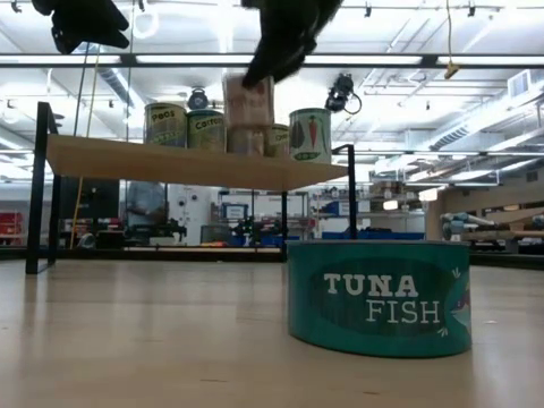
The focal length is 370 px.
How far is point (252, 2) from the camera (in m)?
0.462
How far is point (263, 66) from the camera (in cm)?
41.8
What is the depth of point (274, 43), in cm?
41.3
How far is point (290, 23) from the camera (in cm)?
38.6
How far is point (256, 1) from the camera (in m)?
0.454
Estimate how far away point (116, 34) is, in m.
0.434
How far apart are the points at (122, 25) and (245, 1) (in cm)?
16.1
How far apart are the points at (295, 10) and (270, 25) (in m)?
0.045
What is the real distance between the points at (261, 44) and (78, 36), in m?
0.214
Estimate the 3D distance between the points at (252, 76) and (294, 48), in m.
0.055
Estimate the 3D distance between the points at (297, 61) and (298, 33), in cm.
15.1
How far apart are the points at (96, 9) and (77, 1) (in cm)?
1.9
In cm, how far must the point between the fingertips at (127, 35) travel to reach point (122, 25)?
2.1
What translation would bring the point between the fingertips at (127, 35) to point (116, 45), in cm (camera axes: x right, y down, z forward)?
-1.8, 0.5, 1.4
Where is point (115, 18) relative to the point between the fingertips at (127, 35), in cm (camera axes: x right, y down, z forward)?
-0.6, -0.7, -2.4
